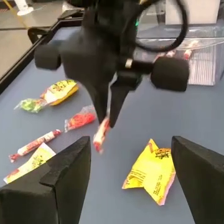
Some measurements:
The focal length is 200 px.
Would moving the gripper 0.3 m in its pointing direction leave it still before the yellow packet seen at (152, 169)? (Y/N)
N
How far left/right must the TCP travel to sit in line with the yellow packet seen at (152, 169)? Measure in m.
0.037 m right
